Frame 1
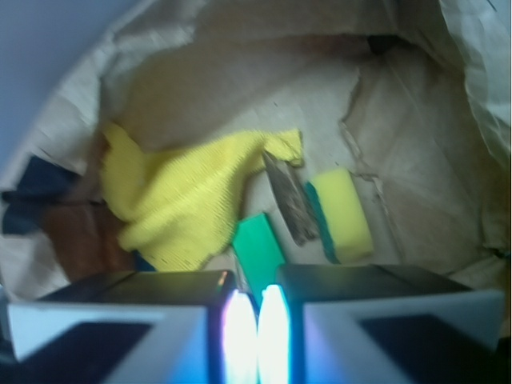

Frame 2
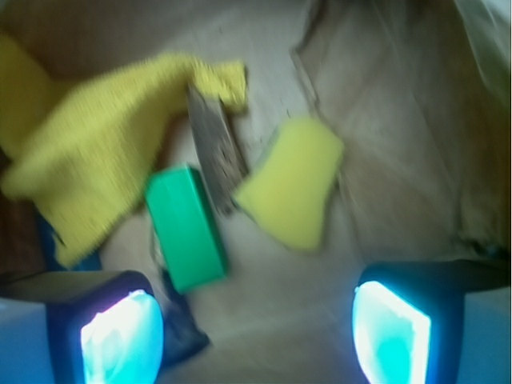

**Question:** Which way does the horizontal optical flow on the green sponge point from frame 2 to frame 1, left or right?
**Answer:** Right.

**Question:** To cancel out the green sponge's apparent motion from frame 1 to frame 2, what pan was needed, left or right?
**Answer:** Left.

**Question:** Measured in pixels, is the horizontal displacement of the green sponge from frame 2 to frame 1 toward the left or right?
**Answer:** Right.

